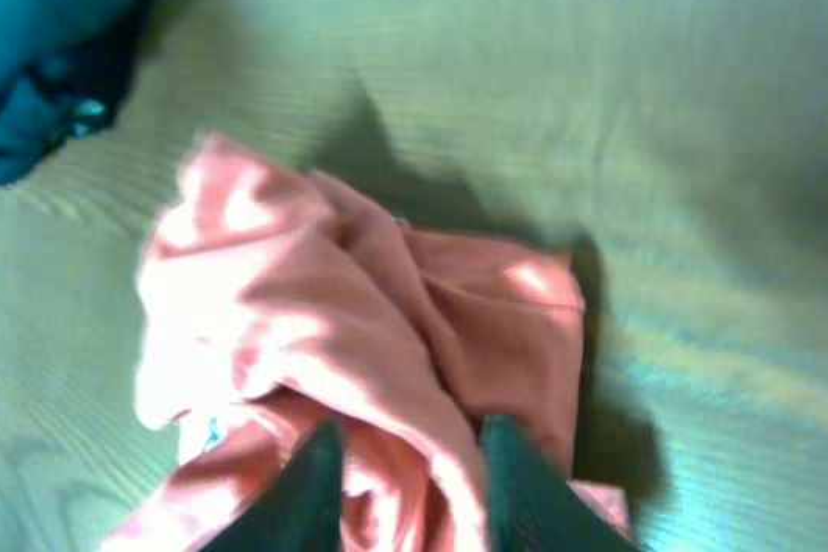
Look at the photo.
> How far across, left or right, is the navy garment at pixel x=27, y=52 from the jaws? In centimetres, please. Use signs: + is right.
-27.2
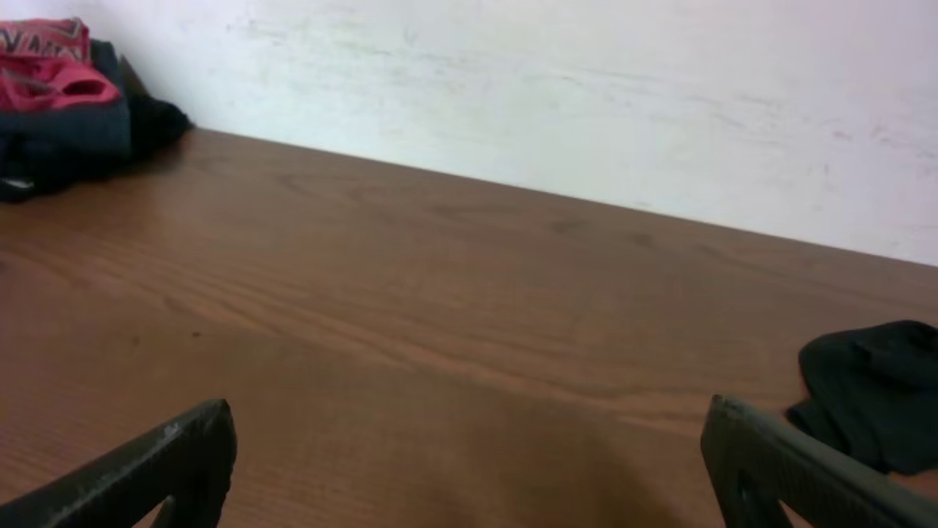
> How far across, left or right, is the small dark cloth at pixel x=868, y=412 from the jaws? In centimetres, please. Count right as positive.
+27.8
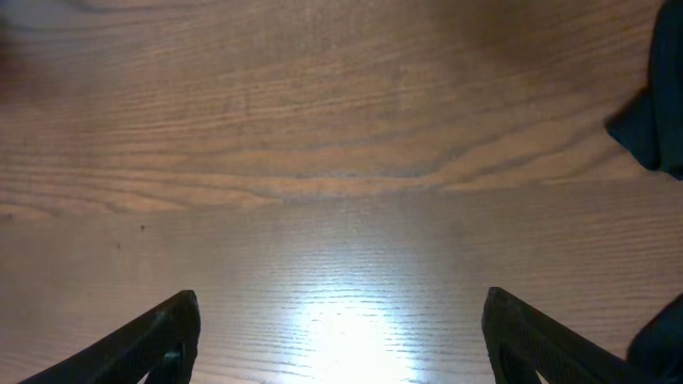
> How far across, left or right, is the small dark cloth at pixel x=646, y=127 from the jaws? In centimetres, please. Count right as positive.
+21.4
